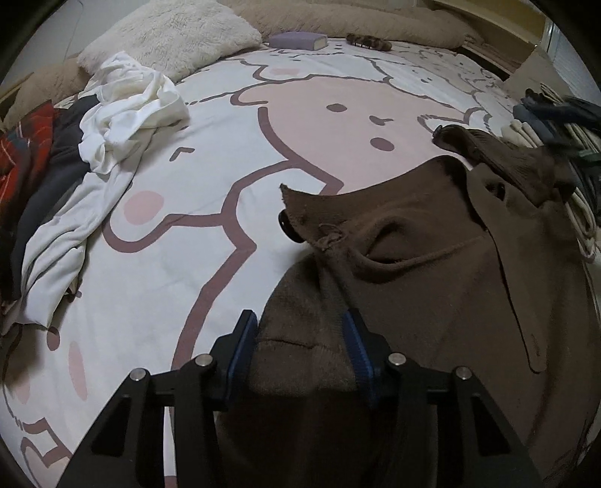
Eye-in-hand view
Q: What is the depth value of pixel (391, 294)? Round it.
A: 5 inches
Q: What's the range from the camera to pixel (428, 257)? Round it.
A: 5 inches
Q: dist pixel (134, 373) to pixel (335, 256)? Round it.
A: 4 inches
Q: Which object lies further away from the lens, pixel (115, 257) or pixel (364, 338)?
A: pixel (115, 257)
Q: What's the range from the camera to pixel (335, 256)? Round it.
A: 5 inches
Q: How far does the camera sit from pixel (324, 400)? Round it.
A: 4 inches
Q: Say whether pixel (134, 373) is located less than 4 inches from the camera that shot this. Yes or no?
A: yes
